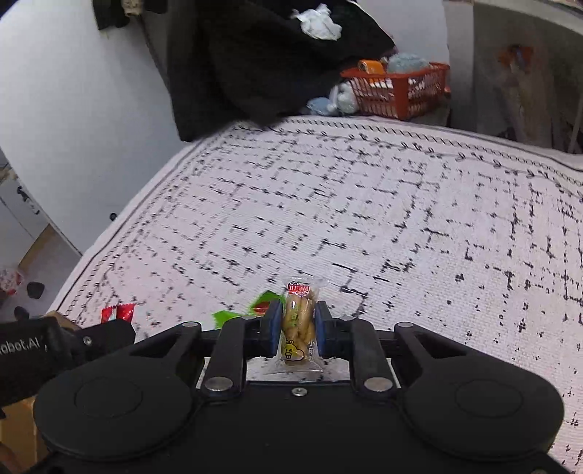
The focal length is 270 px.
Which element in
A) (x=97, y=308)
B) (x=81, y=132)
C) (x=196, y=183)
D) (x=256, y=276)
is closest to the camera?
(x=256, y=276)

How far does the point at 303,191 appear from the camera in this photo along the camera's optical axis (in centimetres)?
30.5

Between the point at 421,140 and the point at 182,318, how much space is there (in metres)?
0.347

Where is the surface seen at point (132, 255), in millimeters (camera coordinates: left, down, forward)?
(237, 20, 335)

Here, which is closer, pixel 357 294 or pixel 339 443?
pixel 339 443

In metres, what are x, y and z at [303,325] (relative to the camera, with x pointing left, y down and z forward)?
(-0.002, 0.041, 0.127)

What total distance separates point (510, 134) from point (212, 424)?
2.570 feet

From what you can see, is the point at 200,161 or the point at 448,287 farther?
the point at 200,161

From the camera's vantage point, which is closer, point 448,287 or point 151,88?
point 448,287

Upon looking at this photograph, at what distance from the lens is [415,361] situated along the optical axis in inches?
2.59

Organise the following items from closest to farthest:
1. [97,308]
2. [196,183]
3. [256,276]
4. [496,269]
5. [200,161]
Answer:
[496,269]
[256,276]
[97,308]
[196,183]
[200,161]

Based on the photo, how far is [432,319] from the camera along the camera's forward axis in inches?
6.76

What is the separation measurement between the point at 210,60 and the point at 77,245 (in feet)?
3.906

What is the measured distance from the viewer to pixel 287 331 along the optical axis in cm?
12.6

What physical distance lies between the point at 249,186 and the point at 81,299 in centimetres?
31.2

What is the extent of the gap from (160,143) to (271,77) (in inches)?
45.91

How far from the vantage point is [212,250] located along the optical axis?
288mm

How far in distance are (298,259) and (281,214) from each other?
65 millimetres

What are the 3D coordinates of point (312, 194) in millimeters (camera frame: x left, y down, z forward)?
(-14, -51, 298)

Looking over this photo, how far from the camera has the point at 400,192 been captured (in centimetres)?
26.3

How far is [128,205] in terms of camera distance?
42.6 cm

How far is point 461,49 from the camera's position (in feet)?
0.870

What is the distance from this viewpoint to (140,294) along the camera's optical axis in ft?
0.911
